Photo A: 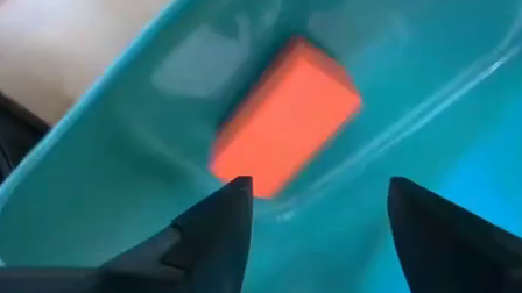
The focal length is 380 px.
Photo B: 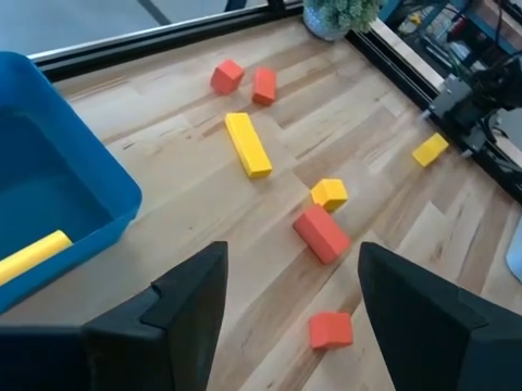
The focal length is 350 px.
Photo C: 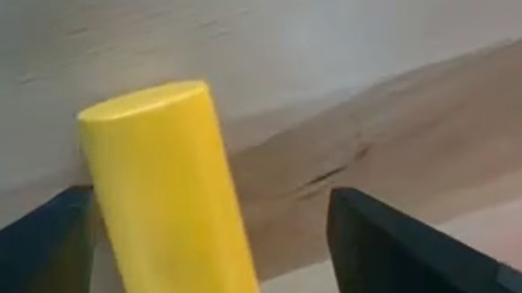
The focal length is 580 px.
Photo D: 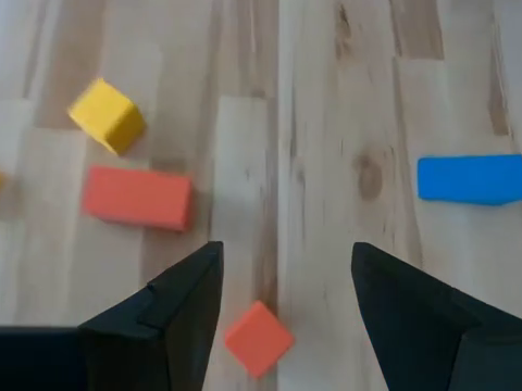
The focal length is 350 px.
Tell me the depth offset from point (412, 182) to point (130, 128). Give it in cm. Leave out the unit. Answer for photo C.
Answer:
-5.1
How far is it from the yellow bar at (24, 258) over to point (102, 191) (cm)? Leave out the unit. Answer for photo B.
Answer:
8.7
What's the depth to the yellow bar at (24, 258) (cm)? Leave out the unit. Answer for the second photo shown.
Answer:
26.4
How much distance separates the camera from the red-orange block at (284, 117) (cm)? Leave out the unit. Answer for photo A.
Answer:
13.9
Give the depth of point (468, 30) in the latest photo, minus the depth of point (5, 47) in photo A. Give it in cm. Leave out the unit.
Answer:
13.5
